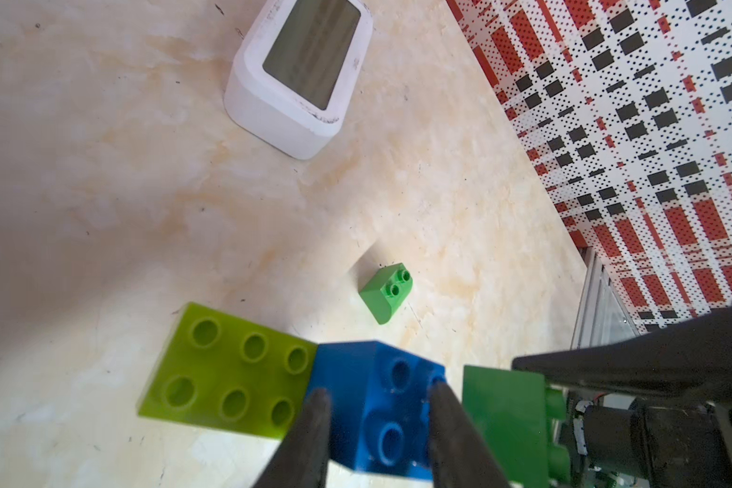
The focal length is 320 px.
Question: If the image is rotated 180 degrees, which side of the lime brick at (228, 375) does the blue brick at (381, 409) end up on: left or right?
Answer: Left

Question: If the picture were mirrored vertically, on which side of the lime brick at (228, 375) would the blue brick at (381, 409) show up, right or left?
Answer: Right

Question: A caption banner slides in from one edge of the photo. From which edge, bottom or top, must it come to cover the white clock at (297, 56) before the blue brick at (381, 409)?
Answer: Top

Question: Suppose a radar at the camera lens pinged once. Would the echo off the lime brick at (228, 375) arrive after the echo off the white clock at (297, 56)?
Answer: No

